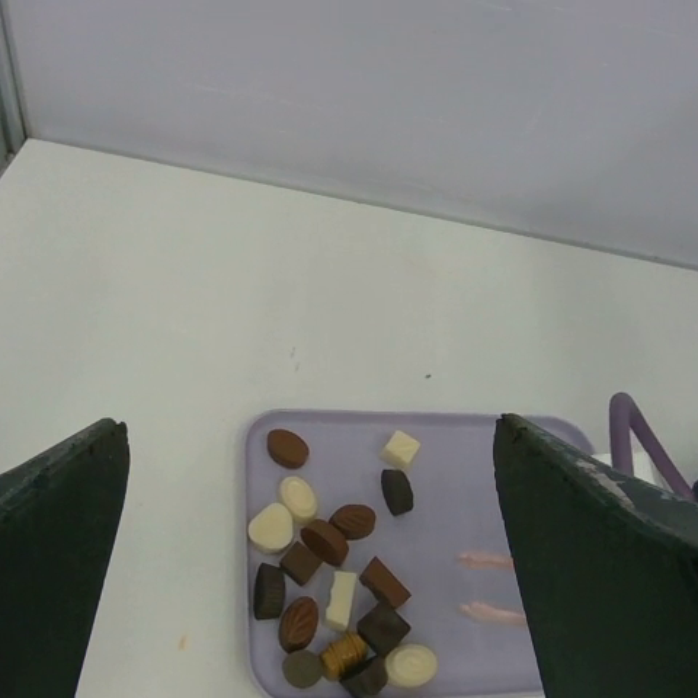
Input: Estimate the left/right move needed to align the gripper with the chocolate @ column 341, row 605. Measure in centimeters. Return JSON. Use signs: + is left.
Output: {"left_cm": -1.8}
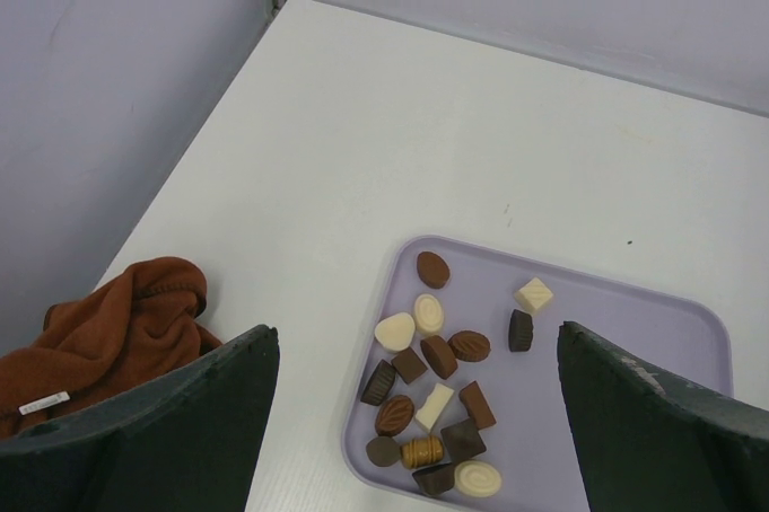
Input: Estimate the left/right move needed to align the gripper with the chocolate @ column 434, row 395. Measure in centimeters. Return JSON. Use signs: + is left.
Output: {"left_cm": -1.1}
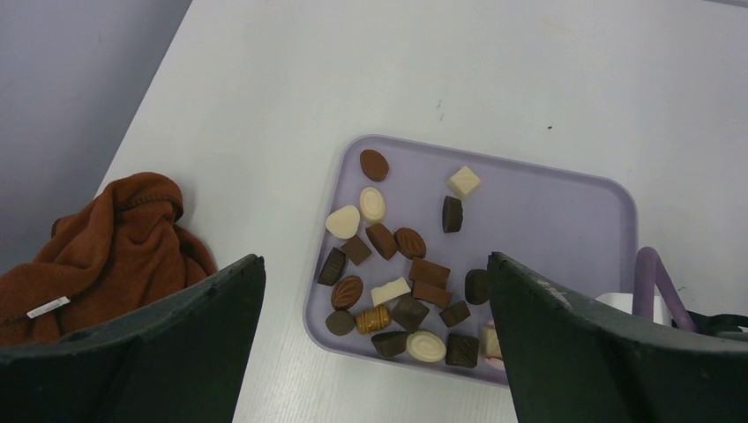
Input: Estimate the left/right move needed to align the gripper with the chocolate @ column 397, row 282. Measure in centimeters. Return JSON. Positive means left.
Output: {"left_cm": -1.8}
